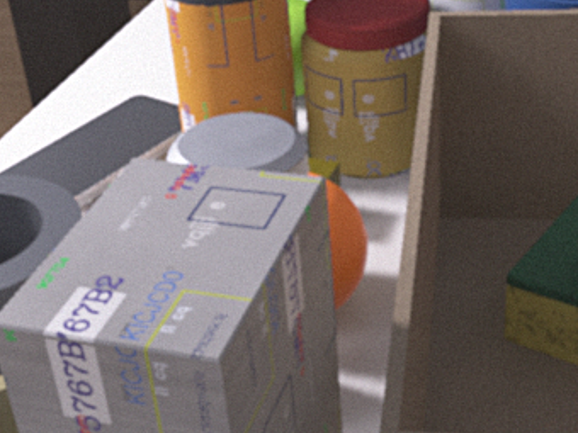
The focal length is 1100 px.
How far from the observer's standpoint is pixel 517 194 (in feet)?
1.92

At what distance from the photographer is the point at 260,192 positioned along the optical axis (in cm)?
32.2

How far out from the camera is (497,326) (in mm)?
518

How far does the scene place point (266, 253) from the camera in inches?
11.59

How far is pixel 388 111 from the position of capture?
61.7cm

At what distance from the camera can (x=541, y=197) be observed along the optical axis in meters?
0.58

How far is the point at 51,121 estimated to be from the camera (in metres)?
0.74

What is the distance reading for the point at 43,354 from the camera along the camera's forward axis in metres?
0.28
